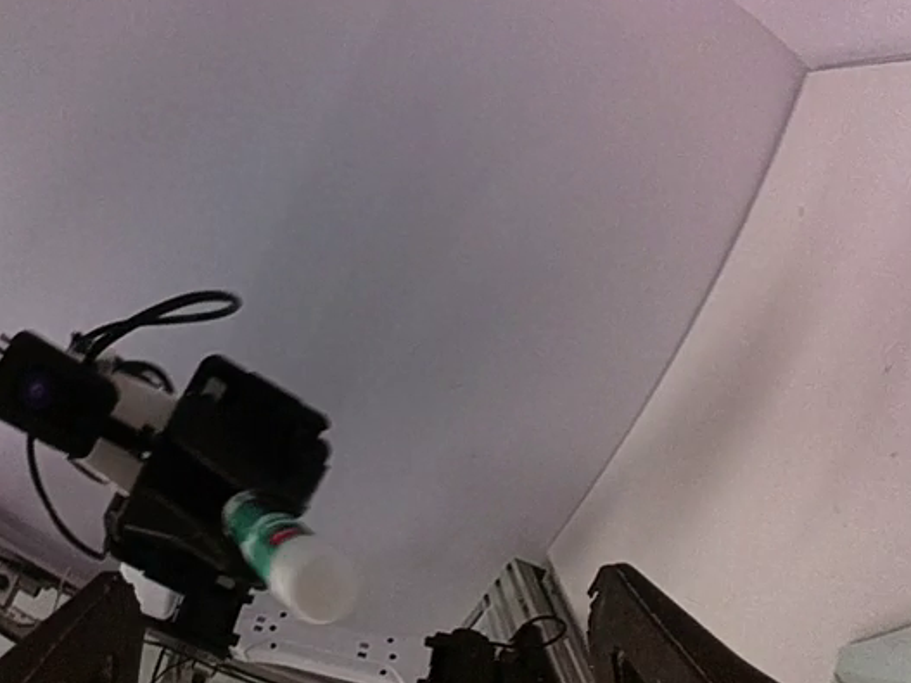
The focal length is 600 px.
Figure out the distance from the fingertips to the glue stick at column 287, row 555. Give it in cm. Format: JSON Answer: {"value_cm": 6.7}
